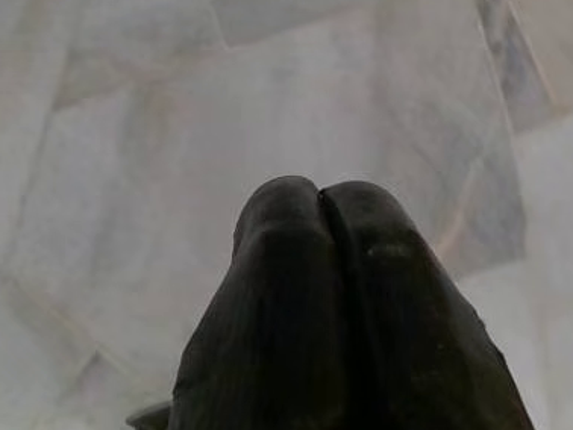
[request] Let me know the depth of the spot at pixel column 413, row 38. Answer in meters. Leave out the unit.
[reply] 0.675
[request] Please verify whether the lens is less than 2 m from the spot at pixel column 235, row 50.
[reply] yes
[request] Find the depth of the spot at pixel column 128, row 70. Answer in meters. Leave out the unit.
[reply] 0.687
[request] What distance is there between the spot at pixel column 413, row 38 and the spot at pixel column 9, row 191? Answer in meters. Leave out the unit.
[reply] 0.487
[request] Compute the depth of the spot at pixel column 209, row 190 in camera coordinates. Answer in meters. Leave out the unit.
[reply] 0.673
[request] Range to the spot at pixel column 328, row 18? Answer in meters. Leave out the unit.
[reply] 0.681
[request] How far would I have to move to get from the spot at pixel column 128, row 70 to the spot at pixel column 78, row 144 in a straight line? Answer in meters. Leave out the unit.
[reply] 0.102
